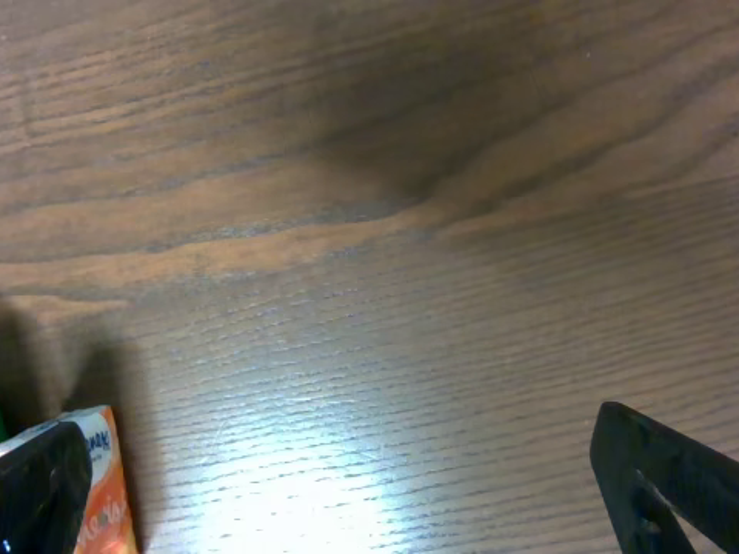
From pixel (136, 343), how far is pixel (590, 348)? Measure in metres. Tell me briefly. The estimated distance from pixel (590, 348) to pixel (136, 343) is 0.194 metres.
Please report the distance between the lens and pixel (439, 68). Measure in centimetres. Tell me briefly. Pixel (439, 68) sits 21.1 centimetres from the camera.
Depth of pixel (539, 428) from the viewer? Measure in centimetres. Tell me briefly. Along the camera's viewing axis, pixel (539, 428) is 21.3 centimetres out.
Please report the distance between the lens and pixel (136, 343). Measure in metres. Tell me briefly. The z-distance from the camera to pixel (136, 343) is 0.214 metres.
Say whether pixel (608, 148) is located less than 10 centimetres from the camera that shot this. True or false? False
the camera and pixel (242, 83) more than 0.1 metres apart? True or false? True
